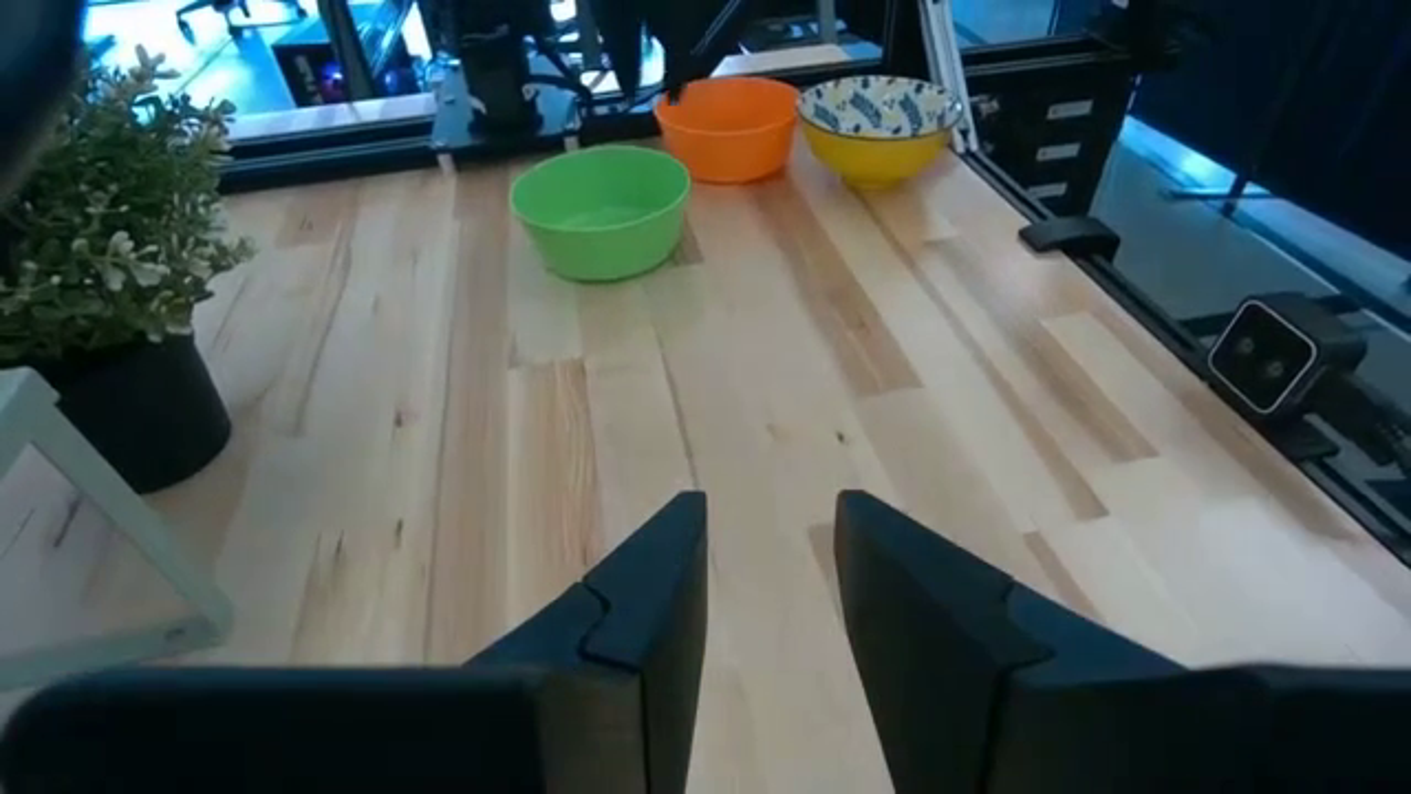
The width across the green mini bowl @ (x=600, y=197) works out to 116 millimeters.
